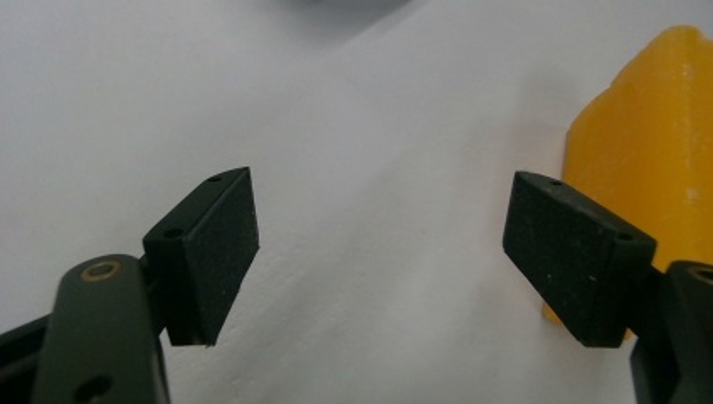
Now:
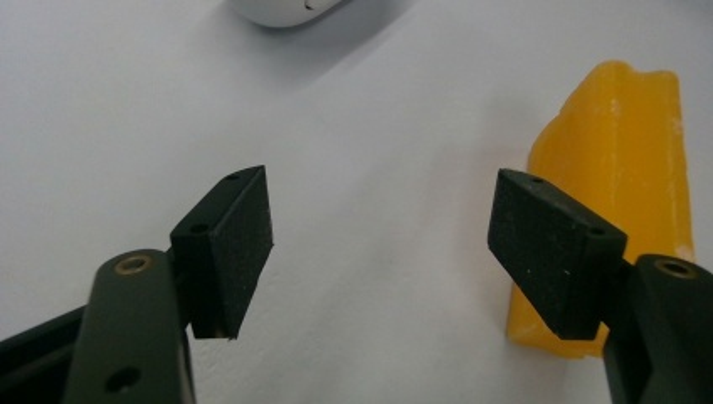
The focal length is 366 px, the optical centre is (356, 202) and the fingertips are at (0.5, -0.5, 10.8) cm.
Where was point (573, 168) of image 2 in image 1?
[631, 137]
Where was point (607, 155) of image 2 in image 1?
[679, 120]
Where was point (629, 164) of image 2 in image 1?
[703, 130]
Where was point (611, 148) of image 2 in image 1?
[683, 113]
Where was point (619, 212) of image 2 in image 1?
[696, 180]
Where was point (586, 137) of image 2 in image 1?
[650, 103]
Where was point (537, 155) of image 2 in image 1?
[580, 130]
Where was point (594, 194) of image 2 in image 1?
[661, 161]
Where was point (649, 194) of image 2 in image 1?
out of view
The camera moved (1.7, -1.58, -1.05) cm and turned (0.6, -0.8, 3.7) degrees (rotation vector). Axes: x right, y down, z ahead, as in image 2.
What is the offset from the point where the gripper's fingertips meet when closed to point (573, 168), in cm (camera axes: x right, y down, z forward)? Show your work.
In image 1: (631, 137)
Lens distortion: small
Without the rotation = (631, 137) rotated by (-0.6, 0.8, -3.7) degrees = (634, 122)
Shift in x = 634 - 573 = 61 px
Pixels from centre = 634 - 356 = 278 px
Depth = (focal length * move right - pixels from centre * move ahead) / shift = (366 * 1.7 - 278 * (-1.05)) / 61 = (622.2 - (-291.9)) / 61 = 914.1 / 61 = 15.0 cm
Right of the camera = (x - centre x) * depth / focal length = (573 - 356) * 15.0 / 366 = 8.9 cm
Down from the camera = (y - centre y) * depth / focal length = (168 - 202) * 15.0 / 366 = -1.4 cm
From the fingertips = (right, down, depth) - fingertips = (8.9, -1.4, 15.0) - (0.5, -0.5, 10.8) = (8.4, -0.9, 4.2) cm
Between the fingers? no
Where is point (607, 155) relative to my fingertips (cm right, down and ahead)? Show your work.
In image 1: (679, 120)
Lens distortion: small
Without the rotation = (679, 120) rotated by (-0.6, 0.8, -3.7) degrees = (681, 102)
Shift in x = 681 - 607 = 74 px
Pixels from centre = 681 - 356 = 325 px
Depth = (focal length * move right - pixels from centre * move ahead) / shift = (366 * 1.7 - 325 * (-1.05)) / 74 = (622.2 - (-341.25)) / 74 = 963.45 / 74 = 13.0 cm
Right of the camera = (x - centre x) * depth / focal length = (607 - 356) * 13.0 / 366 = 8.9 cm
Down from the camera = (y - centre y) * depth / focal length = (155 - 202) * 13.0 / 366 = -1.7 cm
From the fingertips = (right, down, depth) - fingertips = (8.9, -1.7, 13.0) - (0.5, -0.5, 10.8) = (8.4, -1.2, 2.2) cm
Between the fingers? no
